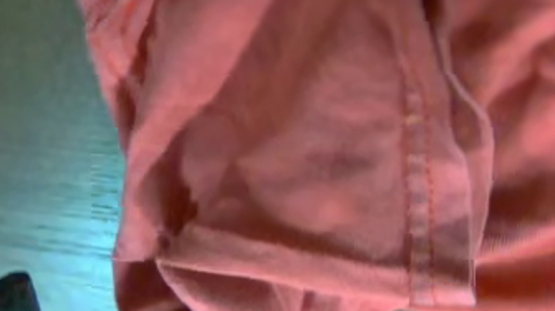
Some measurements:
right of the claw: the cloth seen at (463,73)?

yes

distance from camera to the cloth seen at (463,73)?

The camera is 13.2 cm from the cloth seen at (463,73).

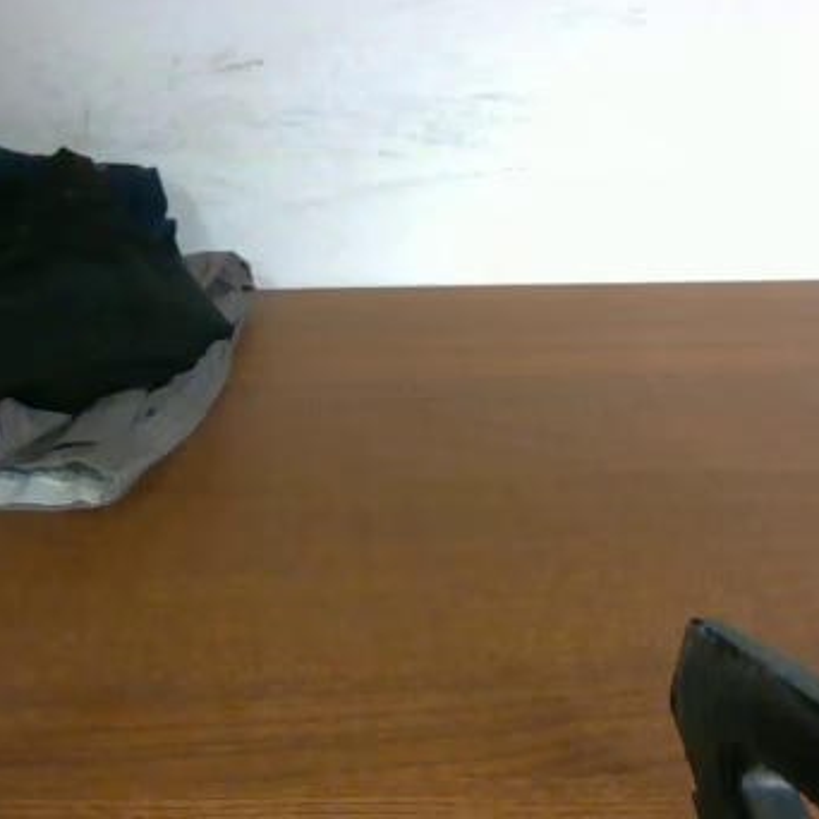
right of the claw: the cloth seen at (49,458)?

no

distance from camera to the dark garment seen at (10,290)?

The camera is 42.4 cm from the dark garment seen at (10,290).

